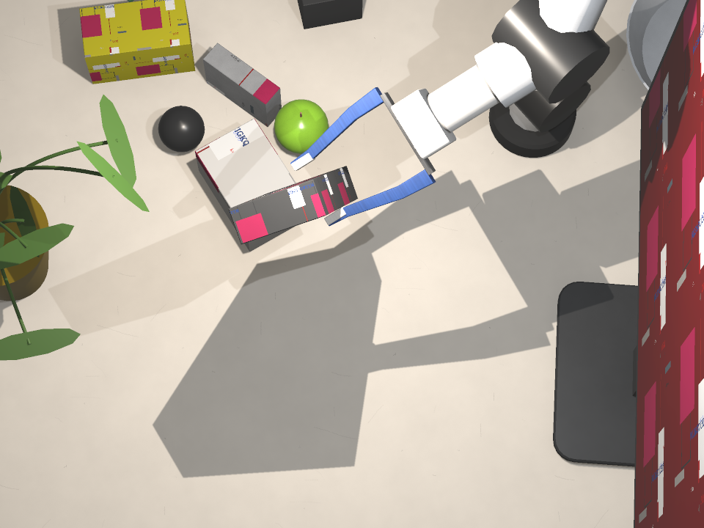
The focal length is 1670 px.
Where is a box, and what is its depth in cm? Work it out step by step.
Location: (243, 170)
Edges: (211, 191), (275, 151)
Size in pixels = √((275 − 211)² + (191 − 151)²) = 75 px
Real size ≈ 9.1 cm
Depth = focal length × real size ÷ size in pixels = 1670 × 9.1 ÷ 75 = 202.6 cm
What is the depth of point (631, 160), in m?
2.070
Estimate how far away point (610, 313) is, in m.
1.996
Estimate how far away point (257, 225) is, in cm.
166.2
